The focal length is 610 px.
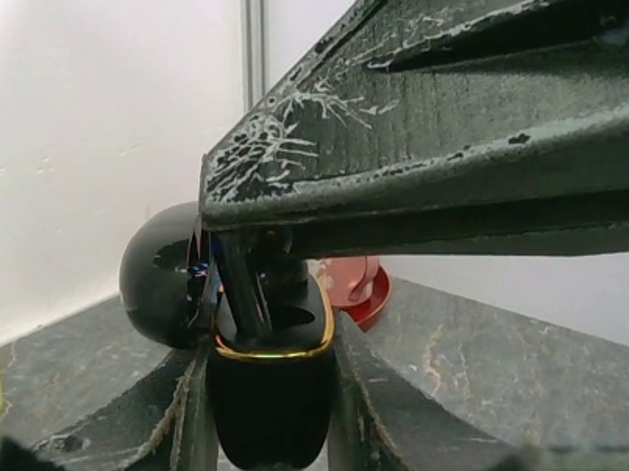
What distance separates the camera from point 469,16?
99 millimetres

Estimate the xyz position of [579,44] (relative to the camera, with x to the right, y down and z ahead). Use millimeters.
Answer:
(39, -28, 93)

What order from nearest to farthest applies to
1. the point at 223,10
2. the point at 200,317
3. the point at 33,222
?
the point at 200,317 < the point at 33,222 < the point at 223,10

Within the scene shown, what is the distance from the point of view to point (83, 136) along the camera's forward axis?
74.0 cm

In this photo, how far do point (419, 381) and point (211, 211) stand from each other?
558mm

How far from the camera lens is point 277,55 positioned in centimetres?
92.0

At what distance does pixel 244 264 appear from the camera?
0.11 meters

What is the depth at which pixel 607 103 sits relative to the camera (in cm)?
8.9

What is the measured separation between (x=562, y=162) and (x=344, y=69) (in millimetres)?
39

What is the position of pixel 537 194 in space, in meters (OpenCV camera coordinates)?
(0.033, -0.006, 0.092)

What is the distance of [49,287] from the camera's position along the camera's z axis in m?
0.74

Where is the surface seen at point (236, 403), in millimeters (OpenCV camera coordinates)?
(-14, 31, 111)

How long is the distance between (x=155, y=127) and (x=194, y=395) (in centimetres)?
77.9

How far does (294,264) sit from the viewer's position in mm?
122

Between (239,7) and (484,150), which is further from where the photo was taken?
(239,7)

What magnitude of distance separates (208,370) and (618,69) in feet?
0.27

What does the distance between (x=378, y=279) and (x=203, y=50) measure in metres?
0.41

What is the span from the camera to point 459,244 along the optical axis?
11.2cm

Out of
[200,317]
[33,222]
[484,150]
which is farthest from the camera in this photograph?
[33,222]

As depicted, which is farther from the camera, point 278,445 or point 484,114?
point 278,445

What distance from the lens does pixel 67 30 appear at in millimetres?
694

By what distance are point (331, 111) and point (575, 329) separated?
2.309 ft

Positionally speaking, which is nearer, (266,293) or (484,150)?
(484,150)
